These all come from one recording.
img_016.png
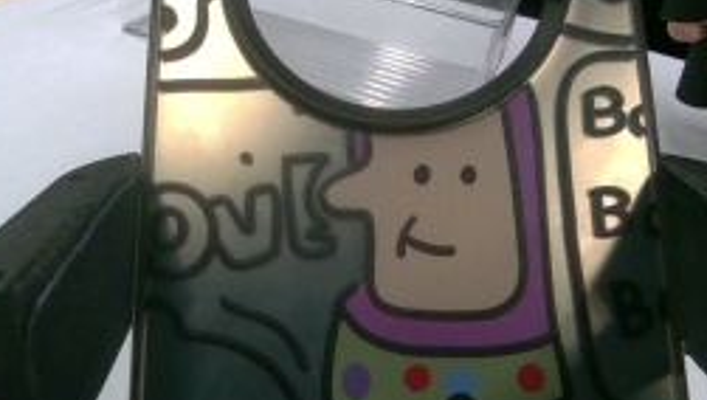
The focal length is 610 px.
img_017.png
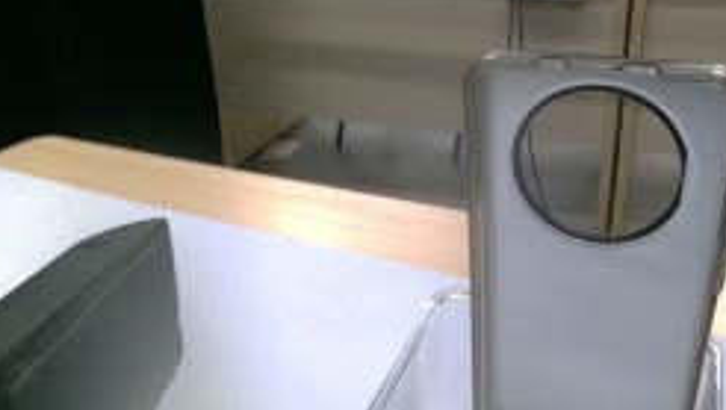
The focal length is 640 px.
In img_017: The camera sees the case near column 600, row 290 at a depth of 0.205 m.
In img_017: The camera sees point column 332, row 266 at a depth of 0.388 m.
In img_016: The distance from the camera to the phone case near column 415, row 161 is 0.082 m.
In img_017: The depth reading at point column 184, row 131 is 1.471 m.
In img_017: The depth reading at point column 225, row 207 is 0.511 m.
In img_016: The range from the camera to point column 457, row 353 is 0.079 m.
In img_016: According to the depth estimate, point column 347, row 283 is 0.080 m from the camera.
